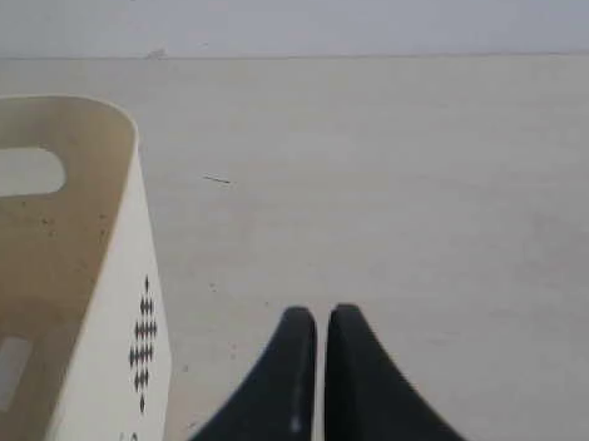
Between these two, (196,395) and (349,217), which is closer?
(196,395)

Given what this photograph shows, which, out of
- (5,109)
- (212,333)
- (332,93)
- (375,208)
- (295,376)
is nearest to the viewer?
(295,376)

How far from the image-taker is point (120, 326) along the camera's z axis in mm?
219

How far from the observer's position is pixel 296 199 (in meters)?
0.452

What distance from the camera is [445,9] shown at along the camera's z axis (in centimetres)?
60.8

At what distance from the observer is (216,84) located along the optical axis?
0.616 meters

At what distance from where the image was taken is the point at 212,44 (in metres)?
0.660

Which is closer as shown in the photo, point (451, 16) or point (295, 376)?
point (295, 376)

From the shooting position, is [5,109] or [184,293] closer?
[5,109]

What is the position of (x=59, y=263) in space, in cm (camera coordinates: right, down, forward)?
(-12.3, 2.2, 33.5)

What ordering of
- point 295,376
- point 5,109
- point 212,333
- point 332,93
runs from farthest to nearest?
point 332,93 → point 212,333 → point 5,109 → point 295,376

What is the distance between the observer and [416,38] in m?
0.631

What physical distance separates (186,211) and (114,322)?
243 millimetres

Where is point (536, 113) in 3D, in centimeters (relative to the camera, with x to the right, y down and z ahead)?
(21.4, -9.5, 53.3)

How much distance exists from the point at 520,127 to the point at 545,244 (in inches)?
6.10

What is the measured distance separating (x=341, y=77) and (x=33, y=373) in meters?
0.403

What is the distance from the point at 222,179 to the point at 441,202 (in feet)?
0.548

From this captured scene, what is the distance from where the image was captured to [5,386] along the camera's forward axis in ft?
1.080

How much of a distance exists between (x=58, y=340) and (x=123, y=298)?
0.494ft

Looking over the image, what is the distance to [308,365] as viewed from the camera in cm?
9.5

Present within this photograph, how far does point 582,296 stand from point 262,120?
306mm

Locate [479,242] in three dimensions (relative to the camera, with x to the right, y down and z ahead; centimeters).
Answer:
(12.1, 1.4, 40.2)

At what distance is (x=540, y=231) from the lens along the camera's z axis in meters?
0.407
